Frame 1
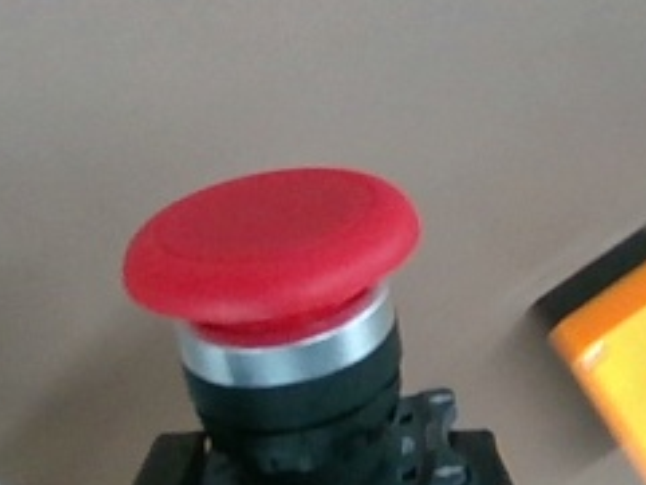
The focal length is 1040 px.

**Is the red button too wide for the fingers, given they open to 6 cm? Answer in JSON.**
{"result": false}

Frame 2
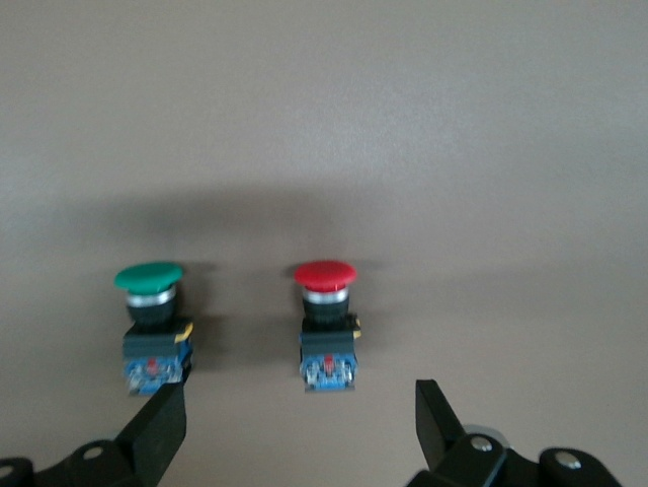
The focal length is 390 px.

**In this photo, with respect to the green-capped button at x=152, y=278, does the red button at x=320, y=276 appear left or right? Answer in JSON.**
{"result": "right"}

